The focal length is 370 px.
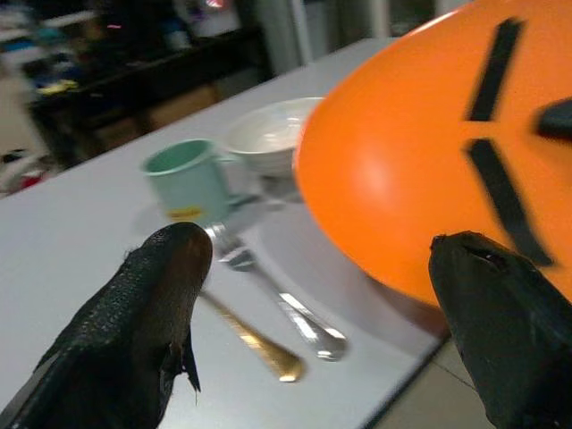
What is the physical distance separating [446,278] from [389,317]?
0.180 m

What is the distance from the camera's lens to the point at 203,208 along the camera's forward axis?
39.8 centimetres

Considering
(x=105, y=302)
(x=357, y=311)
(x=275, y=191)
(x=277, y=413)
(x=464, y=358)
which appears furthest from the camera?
(x=275, y=191)

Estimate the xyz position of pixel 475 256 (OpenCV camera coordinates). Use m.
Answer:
(0.042, 0.009, 0.081)

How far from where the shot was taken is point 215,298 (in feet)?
1.037

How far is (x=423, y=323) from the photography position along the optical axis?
0.817ft

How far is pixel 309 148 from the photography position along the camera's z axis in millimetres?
273

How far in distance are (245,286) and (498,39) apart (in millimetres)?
265

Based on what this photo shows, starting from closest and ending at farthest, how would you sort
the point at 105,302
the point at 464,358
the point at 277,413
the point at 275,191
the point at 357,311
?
the point at 105,302 → the point at 464,358 → the point at 277,413 → the point at 357,311 → the point at 275,191

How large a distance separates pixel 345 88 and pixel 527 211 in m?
0.164

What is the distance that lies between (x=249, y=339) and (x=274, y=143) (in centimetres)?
29.3

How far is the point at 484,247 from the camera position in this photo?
0.082 metres

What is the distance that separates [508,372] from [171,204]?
0.367 metres

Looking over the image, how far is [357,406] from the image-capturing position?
0.716ft

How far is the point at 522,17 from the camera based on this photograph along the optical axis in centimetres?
23.2

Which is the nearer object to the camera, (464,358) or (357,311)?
(464,358)

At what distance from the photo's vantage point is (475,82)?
239mm

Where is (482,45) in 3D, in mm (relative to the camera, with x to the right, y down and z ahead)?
(131, -115, 245)

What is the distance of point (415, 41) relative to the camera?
0.897 ft

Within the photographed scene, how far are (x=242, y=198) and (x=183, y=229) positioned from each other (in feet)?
1.139

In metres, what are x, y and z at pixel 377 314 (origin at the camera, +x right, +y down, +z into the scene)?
(0.065, 0.073, 0.264)

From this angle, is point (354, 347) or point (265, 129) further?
point (265, 129)

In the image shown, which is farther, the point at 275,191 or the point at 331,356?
the point at 275,191
